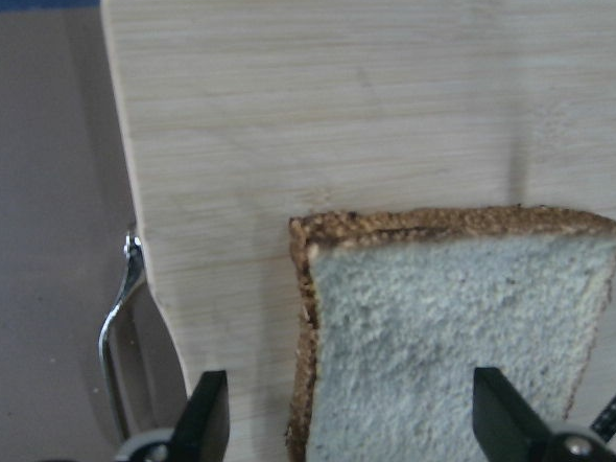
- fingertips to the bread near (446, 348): 0.03 meters
